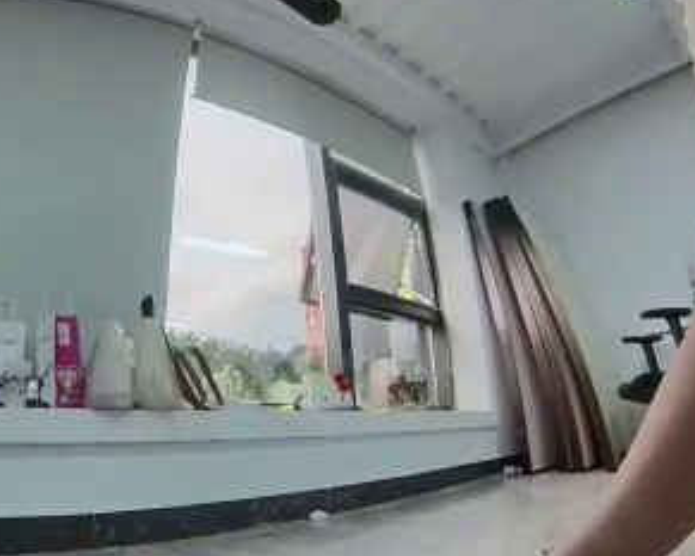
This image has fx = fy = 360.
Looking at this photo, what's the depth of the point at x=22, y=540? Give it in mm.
490 millimeters.
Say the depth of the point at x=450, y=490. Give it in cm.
145.9 centimeters.
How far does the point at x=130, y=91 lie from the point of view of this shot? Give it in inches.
62.0 inches.
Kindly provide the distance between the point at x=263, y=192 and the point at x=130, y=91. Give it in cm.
84.0 centimeters.
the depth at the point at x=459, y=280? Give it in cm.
260.0 centimeters.
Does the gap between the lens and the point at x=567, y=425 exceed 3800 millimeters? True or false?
False.
